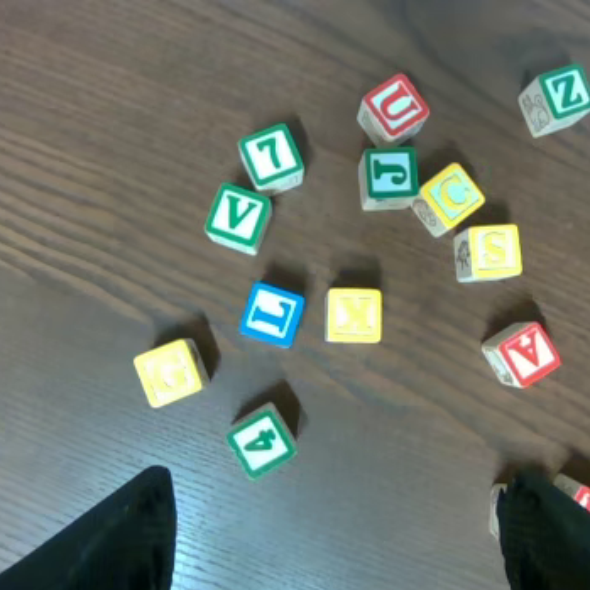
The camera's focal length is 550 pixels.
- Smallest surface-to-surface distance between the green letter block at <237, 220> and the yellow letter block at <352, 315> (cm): 4.7
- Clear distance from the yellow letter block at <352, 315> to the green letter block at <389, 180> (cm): 5.2
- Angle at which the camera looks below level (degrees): 86
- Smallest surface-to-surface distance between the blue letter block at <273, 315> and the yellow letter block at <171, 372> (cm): 2.7
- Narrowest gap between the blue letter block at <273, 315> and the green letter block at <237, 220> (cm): 1.7
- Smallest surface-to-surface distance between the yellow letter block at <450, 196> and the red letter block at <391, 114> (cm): 2.9
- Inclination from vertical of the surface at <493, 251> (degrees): 84
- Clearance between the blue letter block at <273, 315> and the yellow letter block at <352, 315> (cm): 1.3
